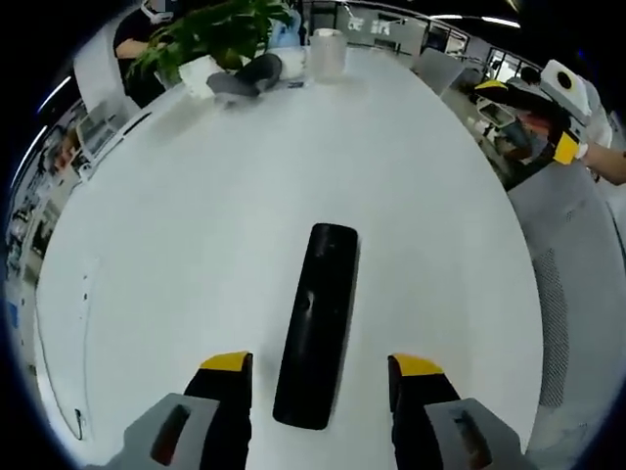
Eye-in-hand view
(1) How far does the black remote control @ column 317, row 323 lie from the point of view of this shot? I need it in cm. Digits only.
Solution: 13.3
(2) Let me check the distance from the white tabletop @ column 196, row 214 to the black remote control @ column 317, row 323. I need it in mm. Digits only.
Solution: 166
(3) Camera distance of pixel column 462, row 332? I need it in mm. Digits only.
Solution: 139
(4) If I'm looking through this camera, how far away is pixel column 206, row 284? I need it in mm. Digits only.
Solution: 155
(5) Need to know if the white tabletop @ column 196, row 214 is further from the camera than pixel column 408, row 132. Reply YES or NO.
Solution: NO
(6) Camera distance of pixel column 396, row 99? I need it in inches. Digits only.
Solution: 12.9
